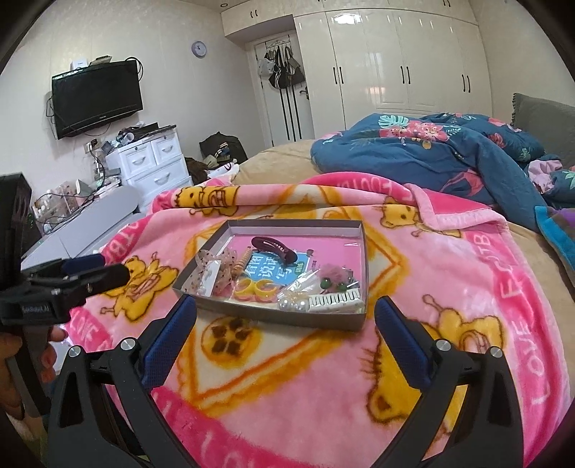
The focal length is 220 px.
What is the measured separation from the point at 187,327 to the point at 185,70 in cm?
258.9

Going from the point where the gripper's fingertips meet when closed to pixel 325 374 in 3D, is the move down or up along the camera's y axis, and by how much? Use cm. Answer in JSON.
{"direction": "down", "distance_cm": 12.2}

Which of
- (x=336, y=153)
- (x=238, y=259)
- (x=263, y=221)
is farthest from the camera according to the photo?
(x=336, y=153)

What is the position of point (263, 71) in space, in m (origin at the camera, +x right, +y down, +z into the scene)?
(-0.333, -2.484, 2.639)

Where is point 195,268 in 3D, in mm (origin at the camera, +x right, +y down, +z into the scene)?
(-170, 59, 390)

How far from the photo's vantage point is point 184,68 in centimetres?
164.3

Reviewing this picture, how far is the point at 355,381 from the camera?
201 mm

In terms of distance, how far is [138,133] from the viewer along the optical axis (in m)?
1.21

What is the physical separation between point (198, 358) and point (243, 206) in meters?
0.46

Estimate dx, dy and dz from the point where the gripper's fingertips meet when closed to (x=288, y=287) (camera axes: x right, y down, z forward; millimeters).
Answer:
(2, 38, 188)

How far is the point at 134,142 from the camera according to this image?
1.11 meters

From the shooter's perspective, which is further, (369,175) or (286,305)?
(369,175)

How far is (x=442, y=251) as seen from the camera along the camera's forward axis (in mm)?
333

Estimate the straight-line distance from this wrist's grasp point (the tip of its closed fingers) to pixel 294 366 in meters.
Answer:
0.15

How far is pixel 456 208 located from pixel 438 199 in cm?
5.1

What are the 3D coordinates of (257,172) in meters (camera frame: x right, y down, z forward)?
(-0.130, -0.297, 0.993)

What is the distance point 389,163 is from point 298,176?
41.4cm

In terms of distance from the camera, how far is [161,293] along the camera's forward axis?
36.8 centimetres

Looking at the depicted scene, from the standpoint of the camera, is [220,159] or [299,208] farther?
[220,159]

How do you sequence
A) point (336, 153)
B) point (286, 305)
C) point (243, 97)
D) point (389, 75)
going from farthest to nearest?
point (243, 97) → point (389, 75) → point (336, 153) → point (286, 305)

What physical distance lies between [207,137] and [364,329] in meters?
2.53

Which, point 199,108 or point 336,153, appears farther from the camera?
point 199,108

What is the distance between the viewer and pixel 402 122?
0.57m

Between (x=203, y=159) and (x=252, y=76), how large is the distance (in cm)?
182.0

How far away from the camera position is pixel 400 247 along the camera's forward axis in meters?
0.38

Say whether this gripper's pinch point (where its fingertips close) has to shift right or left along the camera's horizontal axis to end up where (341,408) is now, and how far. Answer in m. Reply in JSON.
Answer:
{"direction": "right", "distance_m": 0.057}

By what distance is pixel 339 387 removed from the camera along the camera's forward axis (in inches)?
7.79
